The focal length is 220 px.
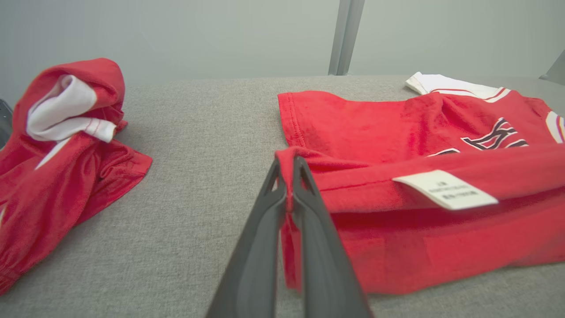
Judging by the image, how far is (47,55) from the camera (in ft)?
1.681

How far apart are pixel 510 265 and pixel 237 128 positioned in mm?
261

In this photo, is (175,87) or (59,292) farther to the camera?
(175,87)

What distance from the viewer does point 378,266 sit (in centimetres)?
12.8

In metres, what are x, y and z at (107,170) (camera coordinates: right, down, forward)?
(-0.139, 0.015, 0.166)

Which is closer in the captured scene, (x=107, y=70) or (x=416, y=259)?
(x=416, y=259)

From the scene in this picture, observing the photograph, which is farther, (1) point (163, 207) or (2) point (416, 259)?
(1) point (163, 207)

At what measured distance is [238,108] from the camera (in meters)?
0.277

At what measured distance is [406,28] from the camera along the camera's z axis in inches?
25.55

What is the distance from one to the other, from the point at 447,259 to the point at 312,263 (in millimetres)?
125

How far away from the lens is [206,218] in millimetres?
163

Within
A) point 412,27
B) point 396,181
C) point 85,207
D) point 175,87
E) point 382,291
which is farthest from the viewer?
point 412,27

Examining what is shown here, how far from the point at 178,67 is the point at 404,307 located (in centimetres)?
69.3

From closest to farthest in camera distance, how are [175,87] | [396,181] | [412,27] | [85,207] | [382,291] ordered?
[396,181] → [382,291] → [85,207] → [175,87] → [412,27]

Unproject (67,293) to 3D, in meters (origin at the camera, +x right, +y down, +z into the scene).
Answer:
(-0.135, 0.089, 0.124)

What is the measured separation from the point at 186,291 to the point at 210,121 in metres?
0.176

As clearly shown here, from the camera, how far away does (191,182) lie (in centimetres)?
18.7

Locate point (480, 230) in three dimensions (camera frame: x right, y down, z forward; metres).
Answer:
(0.129, 0.052, 0.134)

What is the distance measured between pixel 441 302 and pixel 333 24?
663 mm

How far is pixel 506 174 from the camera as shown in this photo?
11.6 centimetres

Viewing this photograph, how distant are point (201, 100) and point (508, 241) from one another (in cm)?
33.3

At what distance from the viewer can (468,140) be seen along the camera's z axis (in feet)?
0.777

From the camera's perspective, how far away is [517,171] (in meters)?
0.117
